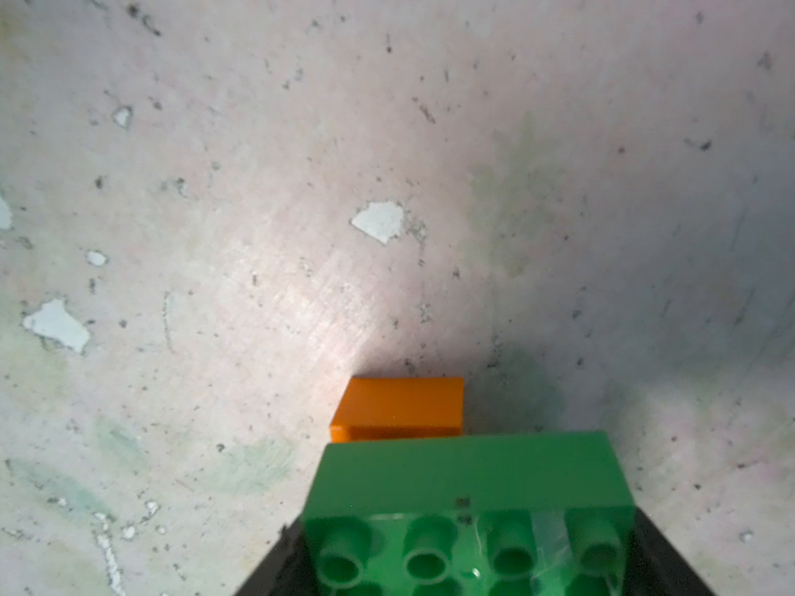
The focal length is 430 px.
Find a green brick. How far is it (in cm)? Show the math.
Pixel: (463, 481)
Edges: (308, 541), (630, 530)
Apparent size = √((630 − 308)² + (541 − 530)²) = 322 px
True size ≈ 6.1 cm
Depth = focal length × true size / apparent size = 430 × 6.1 / 322 = 8.1 cm
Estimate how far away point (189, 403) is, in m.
0.127
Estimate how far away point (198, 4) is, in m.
0.090
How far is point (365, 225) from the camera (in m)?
0.106
